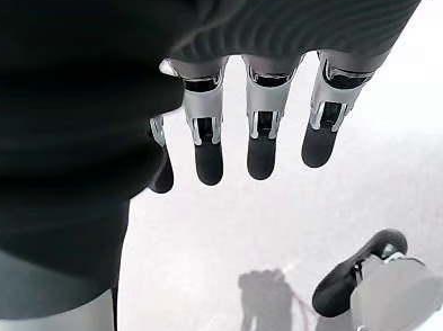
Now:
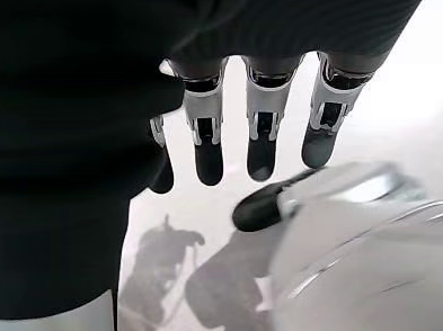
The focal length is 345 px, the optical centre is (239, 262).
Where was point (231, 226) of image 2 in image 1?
[317, 313]
